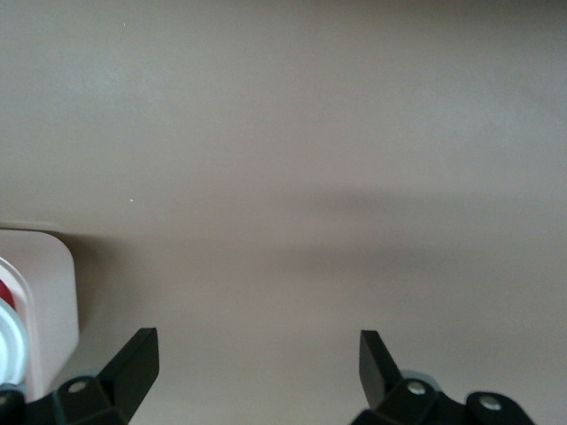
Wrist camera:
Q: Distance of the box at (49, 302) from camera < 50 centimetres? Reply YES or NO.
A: YES.
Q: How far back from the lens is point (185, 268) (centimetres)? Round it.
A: 49 centimetres.
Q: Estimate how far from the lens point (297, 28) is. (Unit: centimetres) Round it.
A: 43 centimetres.
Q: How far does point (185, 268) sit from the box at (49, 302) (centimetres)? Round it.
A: 17 centimetres.
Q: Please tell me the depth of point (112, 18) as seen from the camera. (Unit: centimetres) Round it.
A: 41 centimetres.
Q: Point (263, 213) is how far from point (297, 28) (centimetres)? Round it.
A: 24 centimetres.
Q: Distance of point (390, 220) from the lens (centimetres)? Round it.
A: 49 centimetres.
